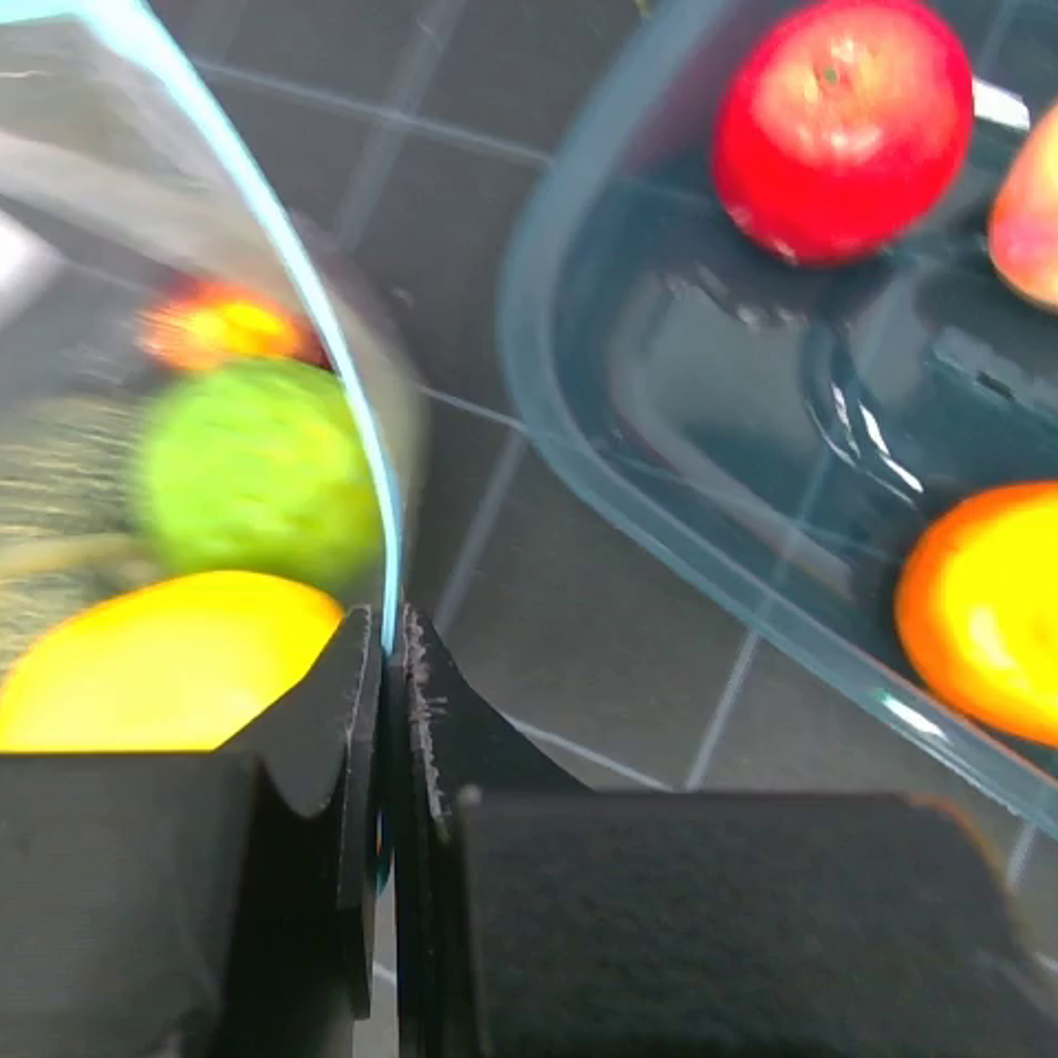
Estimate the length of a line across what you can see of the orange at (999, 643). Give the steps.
Real size ≈ 7.2 cm
Endpoints: (999, 490), (999, 728)
Size in pixels = 728 - 490 = 238 px
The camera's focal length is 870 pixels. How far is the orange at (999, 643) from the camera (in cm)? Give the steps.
Depth = focal length × real size / size in pixels = 870 × 7.2 / 238 = 26.3 cm
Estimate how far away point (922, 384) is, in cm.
31.2
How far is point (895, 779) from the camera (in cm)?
29.9
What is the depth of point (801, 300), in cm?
32.5
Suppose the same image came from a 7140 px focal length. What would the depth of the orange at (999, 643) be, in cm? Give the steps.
Depth = focal length × real size / size in pixels = 7140 × 7.2 / 238 = 216.0 cm
